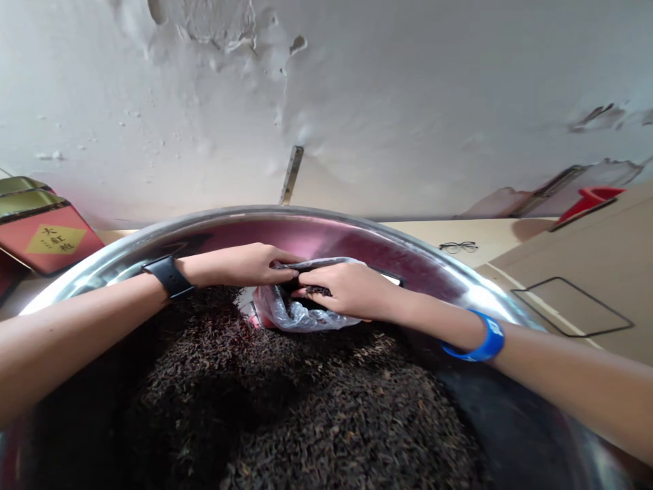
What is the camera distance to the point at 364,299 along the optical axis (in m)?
0.237

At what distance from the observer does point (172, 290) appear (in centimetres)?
16.5

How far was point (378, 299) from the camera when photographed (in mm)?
238

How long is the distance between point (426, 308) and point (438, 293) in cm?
19.6

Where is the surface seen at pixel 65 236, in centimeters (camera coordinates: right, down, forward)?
(-49.8, -2.3, 30.4)

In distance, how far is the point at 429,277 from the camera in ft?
1.410

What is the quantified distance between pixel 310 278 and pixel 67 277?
0.935 feet

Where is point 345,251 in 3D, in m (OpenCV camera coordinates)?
(0.038, 0.019, 0.510)

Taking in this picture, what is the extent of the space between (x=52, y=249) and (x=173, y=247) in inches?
10.05

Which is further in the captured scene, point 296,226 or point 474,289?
point 296,226

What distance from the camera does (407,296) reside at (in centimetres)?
25.3

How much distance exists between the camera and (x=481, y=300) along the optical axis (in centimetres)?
36.7

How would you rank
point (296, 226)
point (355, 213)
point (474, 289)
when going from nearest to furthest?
1. point (474, 289)
2. point (296, 226)
3. point (355, 213)

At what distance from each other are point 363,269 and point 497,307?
0.215m

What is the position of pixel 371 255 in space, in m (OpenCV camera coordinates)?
(0.089, 0.030, 0.483)

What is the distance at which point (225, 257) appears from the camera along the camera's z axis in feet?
0.700

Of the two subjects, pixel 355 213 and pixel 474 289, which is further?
pixel 355 213

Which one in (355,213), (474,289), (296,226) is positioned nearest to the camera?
(474,289)

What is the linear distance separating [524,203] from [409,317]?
1.255m

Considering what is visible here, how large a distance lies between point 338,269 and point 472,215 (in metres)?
1.092

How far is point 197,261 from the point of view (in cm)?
19.5

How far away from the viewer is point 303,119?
1.579 ft
